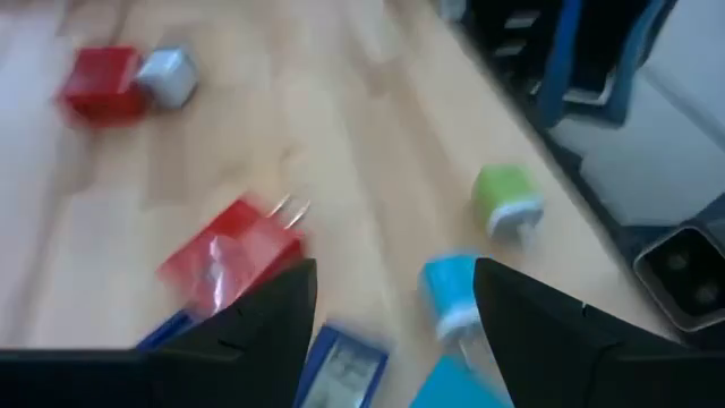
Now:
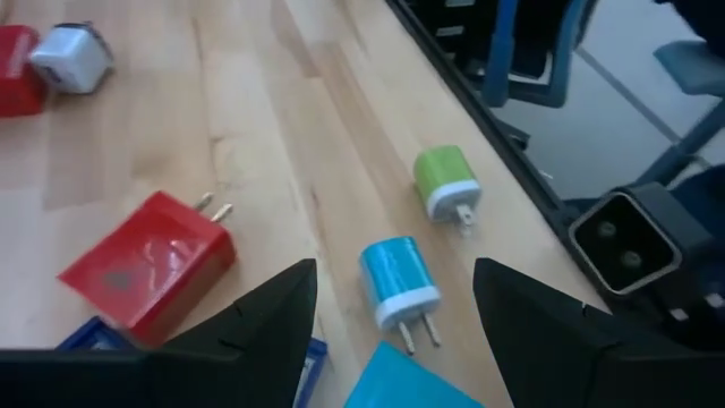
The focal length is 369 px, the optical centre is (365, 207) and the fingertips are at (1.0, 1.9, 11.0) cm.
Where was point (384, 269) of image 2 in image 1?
[444, 284]
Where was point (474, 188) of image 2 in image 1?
[534, 209]
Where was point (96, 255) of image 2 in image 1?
[186, 253]
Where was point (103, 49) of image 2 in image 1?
[192, 68]
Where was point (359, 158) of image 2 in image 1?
[420, 174]
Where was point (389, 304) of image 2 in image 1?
[450, 319]
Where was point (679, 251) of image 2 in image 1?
out of view
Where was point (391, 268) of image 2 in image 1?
[450, 284]
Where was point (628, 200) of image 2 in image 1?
[700, 233]
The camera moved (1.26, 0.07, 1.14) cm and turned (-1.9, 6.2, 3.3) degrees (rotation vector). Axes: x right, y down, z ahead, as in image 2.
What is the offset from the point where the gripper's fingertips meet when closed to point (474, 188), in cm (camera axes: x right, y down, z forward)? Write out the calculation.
In image 1: (534, 209)
Lens distortion: small, but the parallax is too slight for a reliable depth
Depth: about 19.8 cm
Right of the camera = (x - centre x) * depth / focal length = (474 - 365) * 19.8 / 369 = 5.8 cm
Down from the camera = (y - centre y) * depth / focal length = (188 - 207) * 19.8 / 369 = -1.0 cm
From the fingertips = (right, down, depth) - fingertips = (5.8, -1.0, 19.8) - (1.0, 1.9, 11.0) = (4.8, -2.9, 8.8) cm
If I closed now, would that point be between the fingertips? no
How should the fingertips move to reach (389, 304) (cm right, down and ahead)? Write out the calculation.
In image 1: (450, 319)
Lens distortion: small
Corrected for the turn = (450, 319) rotated by (1.9, -6.2, -3.3) degrees = (414, 300)
Disparity in x = 414 - 389 = 25 px
Pixels from centre = 414 - 365 = 49 px
Depth = (focal length * move right - pixels from centre * move ahead) / disparity = (369 * 1.26 - 49 * 1.14) / 25 = (464.94 - 55.86) / 25 = 409.08 / 25 = 16.4 cm
Right of the camera = (x - centre x) * depth / focal length = (389 - 365) * 16.4 / 369 = 1.1 cm
Down from the camera = (y - centre y) * depth / focal length = (304 - 207) * 16.4 / 369 = 4.3 cm
From the fingertips = (right, down, depth) - fingertips = (1.1, 4.3, 16.4) - (1.0, 1.9, 11.0) = (0.1, 2.4, 5.4) cm
If I closed now, would that point be between the fingertips? no
